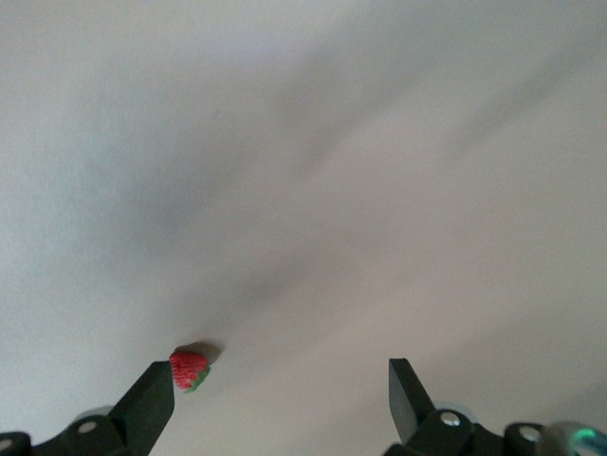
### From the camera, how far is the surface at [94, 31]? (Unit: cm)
20.1 cm

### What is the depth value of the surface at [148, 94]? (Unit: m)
0.220 m

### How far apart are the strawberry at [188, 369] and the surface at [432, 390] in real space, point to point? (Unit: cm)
25.4 cm

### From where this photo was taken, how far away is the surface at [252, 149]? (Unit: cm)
24.3 cm

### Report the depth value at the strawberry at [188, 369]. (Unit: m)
0.321 m

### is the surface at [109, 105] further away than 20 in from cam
nope

